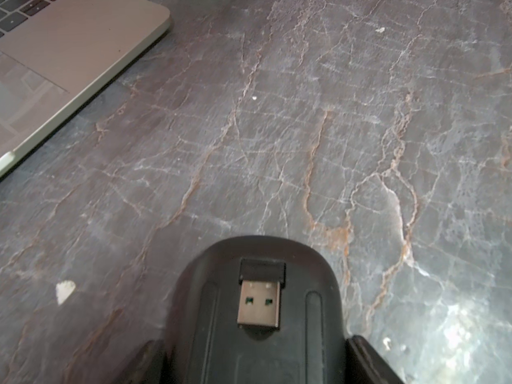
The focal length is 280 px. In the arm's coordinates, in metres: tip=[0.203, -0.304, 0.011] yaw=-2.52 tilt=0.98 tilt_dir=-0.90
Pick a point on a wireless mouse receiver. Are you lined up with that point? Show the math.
Wireless mouse receiver: pixel (258, 300)
Going straight down, the gripper lands at: (255, 350)
Offset right in the picture ~ 0.002 m
Offset up in the picture ~ 0.012 m
Picture right, in the arm's axes = (cos(yaw), sin(yaw)) = (cos(-2.52), sin(-2.52)) = (-0.813, -0.582)
Picture up, in the arm's axes = (-sin(yaw), cos(yaw)) = (0.582, -0.813)
Move = offset right * picture right + offset up * picture up = 0.002 * (-0.813, -0.582) + 0.012 * (0.582, -0.813) = (0.005, -0.011) m
New position = tip + move = (0.203, -0.304) + (0.005, -0.011) = (0.208, -0.315) m
Distance to move = sqrt(0.005**2 + (-0.011)**2) = 0.012 m
Lined up (within 0.02 m)? 0.012 < 0.02, so yes
